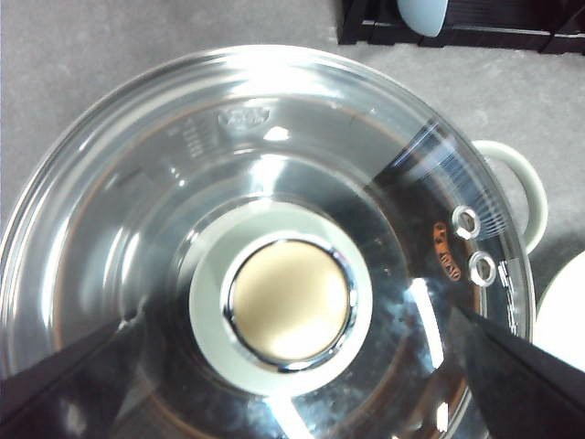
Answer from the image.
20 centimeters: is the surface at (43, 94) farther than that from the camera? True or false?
True.
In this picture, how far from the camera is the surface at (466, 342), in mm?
Close to 103 millimeters.
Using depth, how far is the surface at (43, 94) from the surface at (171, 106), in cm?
~19.5 centimeters
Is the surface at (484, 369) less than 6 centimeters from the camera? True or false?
False.
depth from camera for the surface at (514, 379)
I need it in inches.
The camera is 3.4 inches from the surface at (514, 379).
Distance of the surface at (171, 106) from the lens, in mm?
Close to 201 millimeters.
